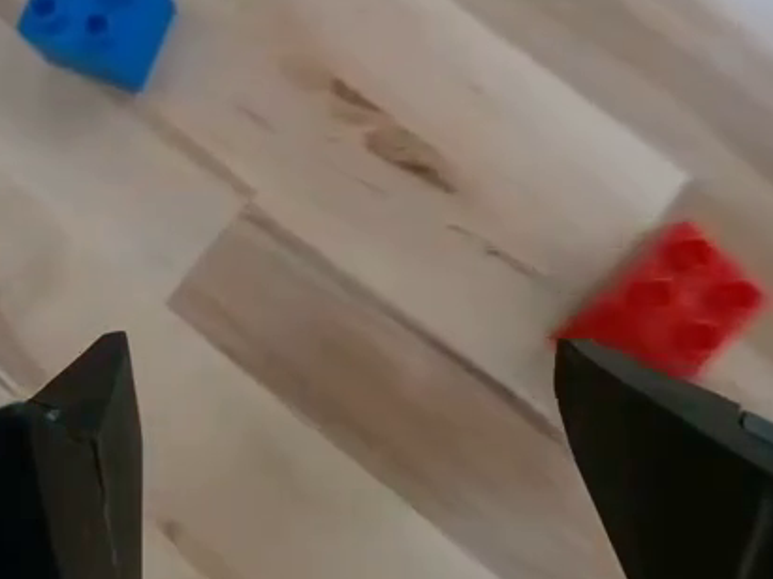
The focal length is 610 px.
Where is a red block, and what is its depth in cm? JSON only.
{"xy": [679, 303], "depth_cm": 16.6}
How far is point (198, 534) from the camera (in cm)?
17.3
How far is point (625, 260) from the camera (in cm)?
18.8
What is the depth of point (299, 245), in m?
0.186
